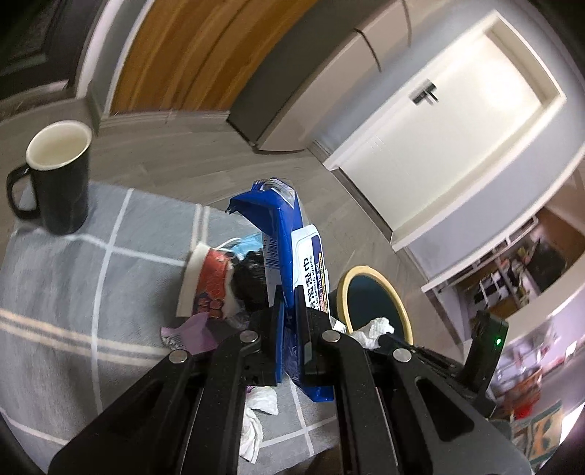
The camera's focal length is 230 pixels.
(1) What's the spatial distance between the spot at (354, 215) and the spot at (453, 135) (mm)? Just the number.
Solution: 1005
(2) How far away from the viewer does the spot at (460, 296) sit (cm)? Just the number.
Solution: 233.0
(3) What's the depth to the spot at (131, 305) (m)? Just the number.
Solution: 0.207
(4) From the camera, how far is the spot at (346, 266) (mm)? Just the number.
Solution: 965
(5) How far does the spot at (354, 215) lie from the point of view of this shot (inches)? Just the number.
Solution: 53.1
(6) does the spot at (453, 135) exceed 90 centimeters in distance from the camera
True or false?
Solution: true
